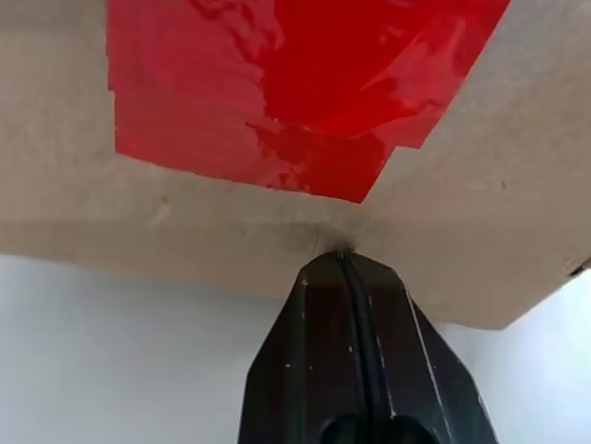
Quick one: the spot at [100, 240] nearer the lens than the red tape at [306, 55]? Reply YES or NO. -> NO
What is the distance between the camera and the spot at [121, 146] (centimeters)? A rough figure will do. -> I'd estimate 7 cm.
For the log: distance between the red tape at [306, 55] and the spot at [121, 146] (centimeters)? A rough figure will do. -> Roughly 3 cm in a straight line.
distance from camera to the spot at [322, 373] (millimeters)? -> Around 62 mm.
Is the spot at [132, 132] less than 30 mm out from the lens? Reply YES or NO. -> NO
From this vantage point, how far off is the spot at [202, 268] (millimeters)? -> 93 mm.
